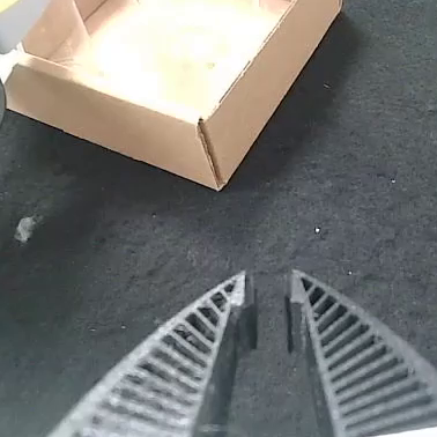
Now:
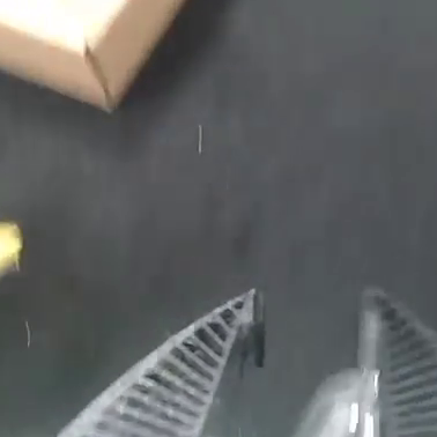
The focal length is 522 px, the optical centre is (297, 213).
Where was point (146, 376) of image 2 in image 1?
on the gripper
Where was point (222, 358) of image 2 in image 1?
on the gripper
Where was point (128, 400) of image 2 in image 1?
on the gripper
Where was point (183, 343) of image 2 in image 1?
on the gripper
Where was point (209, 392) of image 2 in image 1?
on the gripper
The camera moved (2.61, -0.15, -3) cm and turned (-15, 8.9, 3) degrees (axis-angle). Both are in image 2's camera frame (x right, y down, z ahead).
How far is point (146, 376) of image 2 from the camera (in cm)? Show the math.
Same point in image 1: it moves with the camera, so can't triangulate
Depth ~ 9.3 cm
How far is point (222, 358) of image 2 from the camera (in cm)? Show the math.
Same point in image 1: it moves with the camera, so can't triangulate
Depth ~ 10.1 cm
